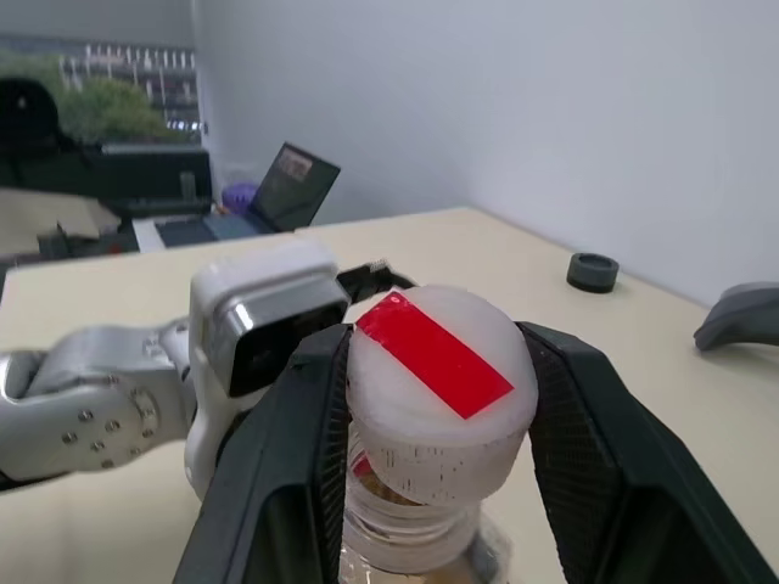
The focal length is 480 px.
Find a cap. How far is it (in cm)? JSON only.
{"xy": [440, 389], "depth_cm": 8.4}
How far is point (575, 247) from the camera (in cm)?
77.2
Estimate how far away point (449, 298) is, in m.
0.099
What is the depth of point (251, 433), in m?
0.066
